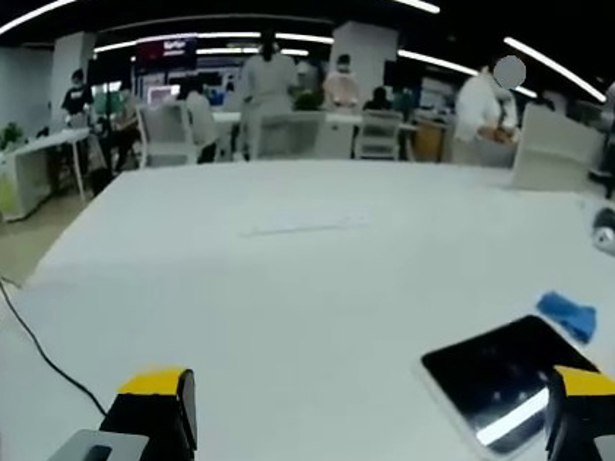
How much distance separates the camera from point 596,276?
0.464 m

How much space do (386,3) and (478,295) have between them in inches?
247.87

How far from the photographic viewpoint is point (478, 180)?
1161mm

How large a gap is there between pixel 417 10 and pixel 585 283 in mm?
6275

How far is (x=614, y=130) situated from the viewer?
1205mm

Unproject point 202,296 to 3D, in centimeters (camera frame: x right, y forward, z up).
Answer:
(-15.7, 42.9, -9.5)

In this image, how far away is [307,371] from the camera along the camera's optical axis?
314mm

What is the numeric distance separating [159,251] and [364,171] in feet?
2.674

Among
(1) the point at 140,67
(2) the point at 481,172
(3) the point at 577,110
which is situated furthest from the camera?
(3) the point at 577,110

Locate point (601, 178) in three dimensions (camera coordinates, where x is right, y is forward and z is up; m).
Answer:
(1.987, 1.383, 0.379)

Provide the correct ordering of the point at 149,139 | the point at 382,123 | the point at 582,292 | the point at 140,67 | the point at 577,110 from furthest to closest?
the point at 577,110, the point at 382,123, the point at 140,67, the point at 149,139, the point at 582,292

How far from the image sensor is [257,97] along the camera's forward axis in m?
2.311

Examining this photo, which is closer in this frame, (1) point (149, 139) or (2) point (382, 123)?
(1) point (149, 139)

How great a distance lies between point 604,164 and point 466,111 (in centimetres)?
112.8

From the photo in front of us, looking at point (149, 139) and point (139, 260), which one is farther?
point (149, 139)

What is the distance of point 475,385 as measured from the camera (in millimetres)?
274

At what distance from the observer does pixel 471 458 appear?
0.644ft

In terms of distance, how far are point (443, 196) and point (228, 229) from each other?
0.671 metres

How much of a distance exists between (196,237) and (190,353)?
311mm

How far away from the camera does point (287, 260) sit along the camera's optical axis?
0.534m

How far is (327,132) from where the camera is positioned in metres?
2.925

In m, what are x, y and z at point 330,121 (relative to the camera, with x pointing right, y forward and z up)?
(0.205, 2.903, 1.066)

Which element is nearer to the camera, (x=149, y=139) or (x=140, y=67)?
(x=149, y=139)
